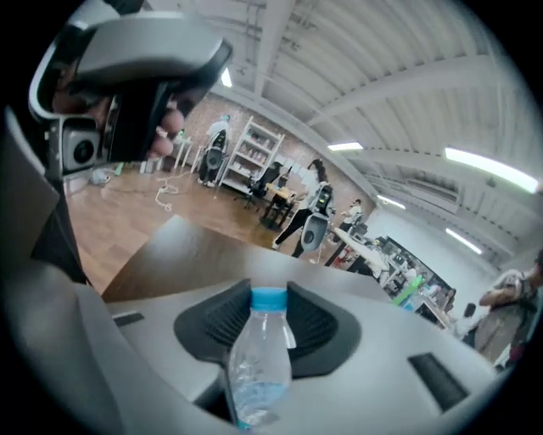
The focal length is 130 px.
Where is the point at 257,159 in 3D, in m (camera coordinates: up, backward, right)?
(1.644, -3.493, -0.396)

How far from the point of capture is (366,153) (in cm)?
290.8

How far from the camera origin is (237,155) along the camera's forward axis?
11.957 ft

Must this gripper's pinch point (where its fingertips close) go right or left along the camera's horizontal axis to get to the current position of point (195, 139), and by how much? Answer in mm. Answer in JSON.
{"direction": "left", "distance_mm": 2376}

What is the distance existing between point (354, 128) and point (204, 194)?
3.979 meters

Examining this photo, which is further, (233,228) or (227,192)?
(227,192)

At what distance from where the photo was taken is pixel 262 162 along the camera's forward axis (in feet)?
11.568

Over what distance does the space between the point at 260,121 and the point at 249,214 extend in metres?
2.924

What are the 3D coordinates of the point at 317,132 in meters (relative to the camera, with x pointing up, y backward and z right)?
(2.785, -3.699, 1.550)

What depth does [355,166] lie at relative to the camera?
405.1 centimetres

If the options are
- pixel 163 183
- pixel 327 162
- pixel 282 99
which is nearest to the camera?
pixel 163 183

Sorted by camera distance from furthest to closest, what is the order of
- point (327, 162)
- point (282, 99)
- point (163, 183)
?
point (327, 162) → point (282, 99) → point (163, 183)

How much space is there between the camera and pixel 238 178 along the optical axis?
13.050 feet

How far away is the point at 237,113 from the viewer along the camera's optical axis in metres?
3.216

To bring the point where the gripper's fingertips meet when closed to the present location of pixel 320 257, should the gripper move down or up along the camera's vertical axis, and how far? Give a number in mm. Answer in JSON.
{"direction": "down", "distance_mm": 875}

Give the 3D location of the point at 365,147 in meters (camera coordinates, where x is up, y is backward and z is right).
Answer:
(1.977, -2.924, 2.692)

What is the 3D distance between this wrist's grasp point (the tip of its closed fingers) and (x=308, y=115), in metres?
4.419

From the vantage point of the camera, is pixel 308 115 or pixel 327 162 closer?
pixel 308 115

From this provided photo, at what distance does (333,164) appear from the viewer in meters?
4.278

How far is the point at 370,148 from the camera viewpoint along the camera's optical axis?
9.171 feet

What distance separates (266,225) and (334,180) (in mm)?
3456

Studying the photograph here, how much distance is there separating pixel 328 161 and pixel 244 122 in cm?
313.0

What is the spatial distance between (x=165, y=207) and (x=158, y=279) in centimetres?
204.2

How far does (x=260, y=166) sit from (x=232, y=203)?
1.636m

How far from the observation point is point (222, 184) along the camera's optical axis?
3747 mm

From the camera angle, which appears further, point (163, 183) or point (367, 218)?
point (367, 218)

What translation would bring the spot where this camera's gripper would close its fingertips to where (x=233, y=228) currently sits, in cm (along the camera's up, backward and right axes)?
(-15.4, -210.6, -65.8)
